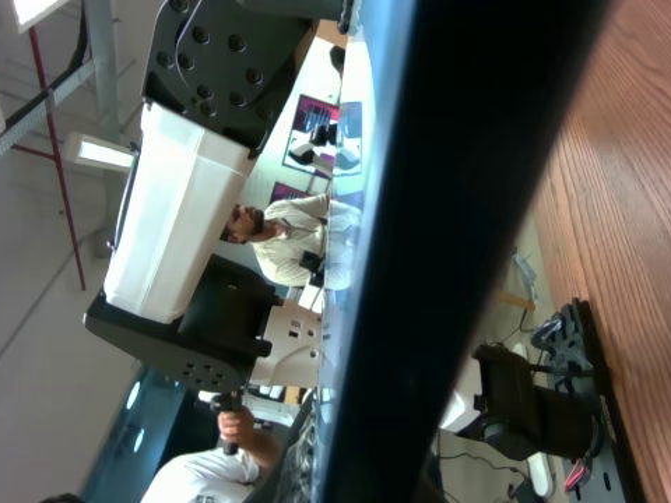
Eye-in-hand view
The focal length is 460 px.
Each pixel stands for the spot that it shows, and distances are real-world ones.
The Euclidean distance from the spot at pixel (632, 245) to the spot at pixel (165, 301) measures 47.5 cm.
The distance separating the spot at pixel (52, 211) and the spot at pixel (280, 67) is roughly 383.5 cm.
The photo places the spot at pixel (34, 313) at a depth of 348.6 cm.
